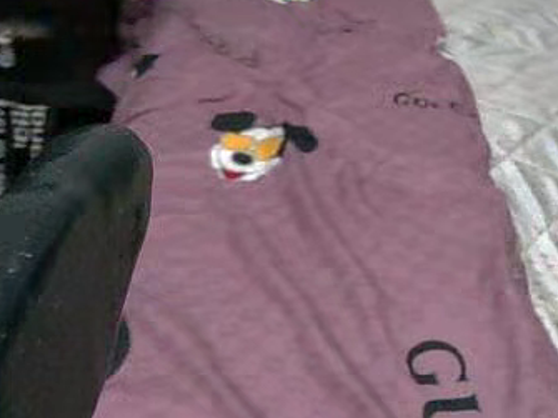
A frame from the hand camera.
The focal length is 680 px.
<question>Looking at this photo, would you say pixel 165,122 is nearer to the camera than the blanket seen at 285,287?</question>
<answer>No</answer>
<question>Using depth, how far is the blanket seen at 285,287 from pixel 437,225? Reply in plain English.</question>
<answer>I'd say 0.155 metres.</answer>
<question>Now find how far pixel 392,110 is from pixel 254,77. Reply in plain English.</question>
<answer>About 0.198 metres.</answer>
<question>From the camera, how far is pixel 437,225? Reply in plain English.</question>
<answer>0.634 metres, roughly.</answer>
